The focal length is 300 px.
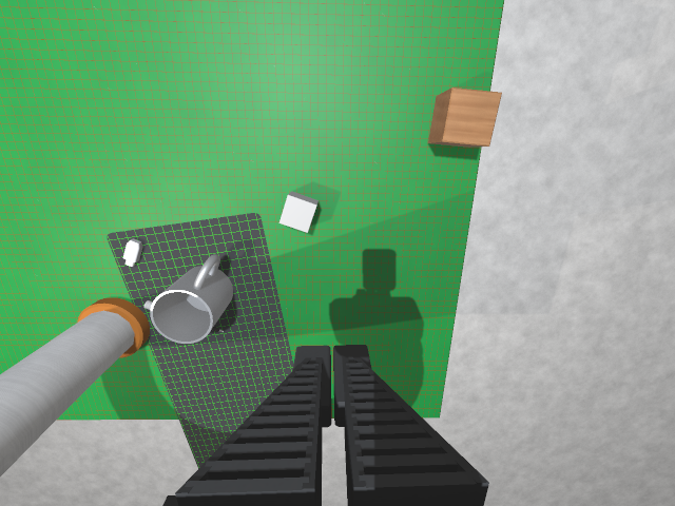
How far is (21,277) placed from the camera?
0.414 metres

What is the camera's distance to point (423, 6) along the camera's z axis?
324mm

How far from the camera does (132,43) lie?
1.082 ft

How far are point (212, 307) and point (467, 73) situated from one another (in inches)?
15.93

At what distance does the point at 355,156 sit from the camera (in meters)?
0.372

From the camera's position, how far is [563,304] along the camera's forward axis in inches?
44.34

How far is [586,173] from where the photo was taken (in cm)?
97.5

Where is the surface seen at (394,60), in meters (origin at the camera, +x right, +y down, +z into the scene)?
(0.065, -0.219, 0.340)

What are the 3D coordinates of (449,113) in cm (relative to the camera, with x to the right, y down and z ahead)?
(11.7, -14.5, 31.0)

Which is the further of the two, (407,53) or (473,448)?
(473,448)

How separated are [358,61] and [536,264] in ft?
3.412

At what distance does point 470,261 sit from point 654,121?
688 mm

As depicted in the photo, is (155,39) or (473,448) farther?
(473,448)

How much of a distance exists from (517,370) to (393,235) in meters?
1.162

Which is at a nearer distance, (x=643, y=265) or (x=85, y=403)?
(x=85, y=403)

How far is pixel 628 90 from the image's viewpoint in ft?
2.951

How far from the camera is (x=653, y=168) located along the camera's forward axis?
3.194ft
